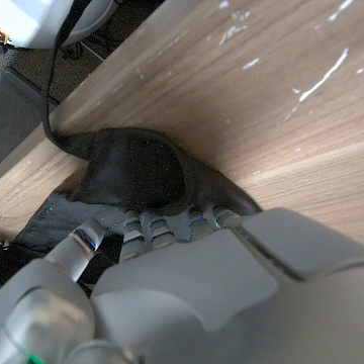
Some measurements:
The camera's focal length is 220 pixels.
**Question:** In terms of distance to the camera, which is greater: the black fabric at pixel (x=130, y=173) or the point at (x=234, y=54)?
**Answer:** the black fabric at pixel (x=130, y=173)

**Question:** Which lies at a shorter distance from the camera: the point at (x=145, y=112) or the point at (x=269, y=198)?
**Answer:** the point at (x=145, y=112)

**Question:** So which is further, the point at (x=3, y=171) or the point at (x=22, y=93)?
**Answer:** the point at (x=22, y=93)

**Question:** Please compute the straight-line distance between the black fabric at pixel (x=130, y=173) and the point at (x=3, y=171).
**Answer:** 11.8 centimetres

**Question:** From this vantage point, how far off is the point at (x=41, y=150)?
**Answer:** 13.0 centimetres

